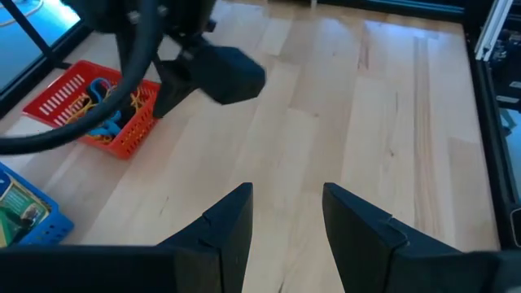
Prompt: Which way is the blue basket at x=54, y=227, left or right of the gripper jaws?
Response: Left.

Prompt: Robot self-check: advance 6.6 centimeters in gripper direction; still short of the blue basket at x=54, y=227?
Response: Yes.

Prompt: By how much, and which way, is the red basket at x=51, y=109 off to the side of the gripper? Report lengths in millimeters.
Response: Left by 316 millimeters.

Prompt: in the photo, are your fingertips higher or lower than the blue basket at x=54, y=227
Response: Higher.

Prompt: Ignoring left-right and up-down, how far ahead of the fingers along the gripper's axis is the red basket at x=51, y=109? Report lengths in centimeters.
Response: ~27.5 centimeters.

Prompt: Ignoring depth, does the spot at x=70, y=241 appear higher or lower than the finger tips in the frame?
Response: Lower.

